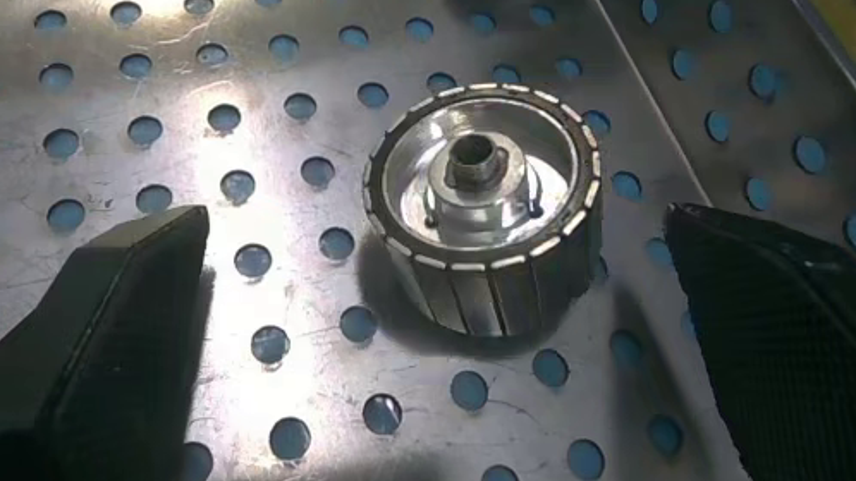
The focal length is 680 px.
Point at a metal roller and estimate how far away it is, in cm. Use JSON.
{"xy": [485, 177], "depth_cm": 9.5}
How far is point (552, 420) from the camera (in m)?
0.109
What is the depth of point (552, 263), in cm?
9.6
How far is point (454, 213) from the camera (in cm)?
9.6
